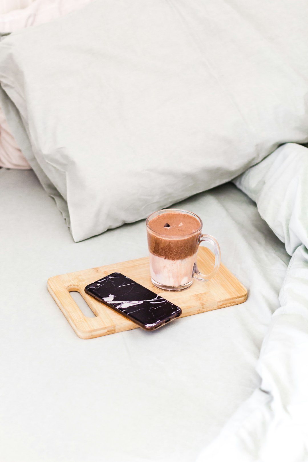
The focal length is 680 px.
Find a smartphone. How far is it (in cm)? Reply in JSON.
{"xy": [133, 301], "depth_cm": 98.4}
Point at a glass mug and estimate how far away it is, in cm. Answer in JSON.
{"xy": [176, 249], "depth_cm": 100.0}
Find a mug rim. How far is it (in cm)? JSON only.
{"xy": [174, 210], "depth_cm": 107.4}
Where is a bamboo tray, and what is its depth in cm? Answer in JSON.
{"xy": [140, 273], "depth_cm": 107.7}
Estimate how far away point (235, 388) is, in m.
0.877
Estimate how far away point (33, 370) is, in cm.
89.4
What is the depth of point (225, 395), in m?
0.868
